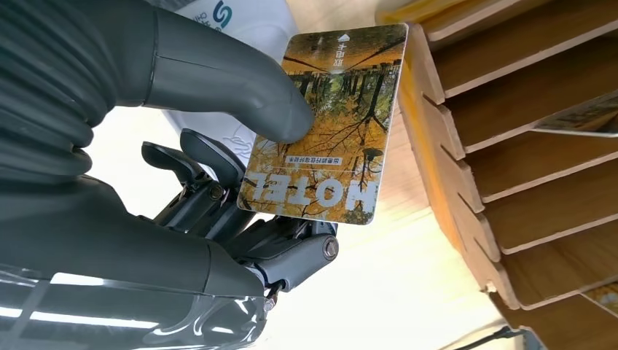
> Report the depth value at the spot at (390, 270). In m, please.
~0.308 m
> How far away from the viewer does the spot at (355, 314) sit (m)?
~0.335 m
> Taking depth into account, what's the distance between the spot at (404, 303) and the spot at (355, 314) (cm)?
~5.5 cm
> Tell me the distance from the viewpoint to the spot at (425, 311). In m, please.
~0.346 m
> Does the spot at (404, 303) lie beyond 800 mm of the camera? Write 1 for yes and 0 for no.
0
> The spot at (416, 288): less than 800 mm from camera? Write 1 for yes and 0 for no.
1
